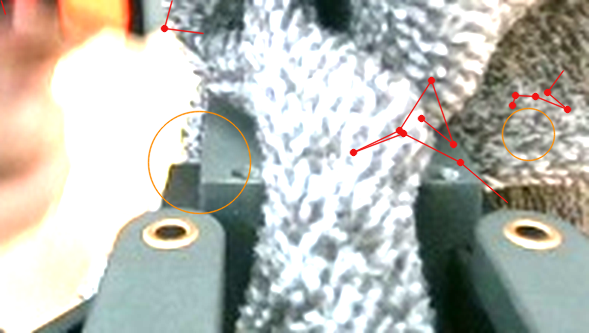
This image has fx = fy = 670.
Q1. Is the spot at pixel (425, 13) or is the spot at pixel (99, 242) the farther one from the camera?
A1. spot at pixel (99, 242)

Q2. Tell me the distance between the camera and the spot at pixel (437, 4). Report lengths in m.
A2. 0.070

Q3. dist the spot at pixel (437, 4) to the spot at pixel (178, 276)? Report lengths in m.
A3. 0.039

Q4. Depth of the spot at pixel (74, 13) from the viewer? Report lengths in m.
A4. 0.111

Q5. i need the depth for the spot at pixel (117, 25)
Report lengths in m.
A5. 0.110

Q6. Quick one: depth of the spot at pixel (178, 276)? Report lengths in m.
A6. 0.067

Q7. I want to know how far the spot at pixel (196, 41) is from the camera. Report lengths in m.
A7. 0.093

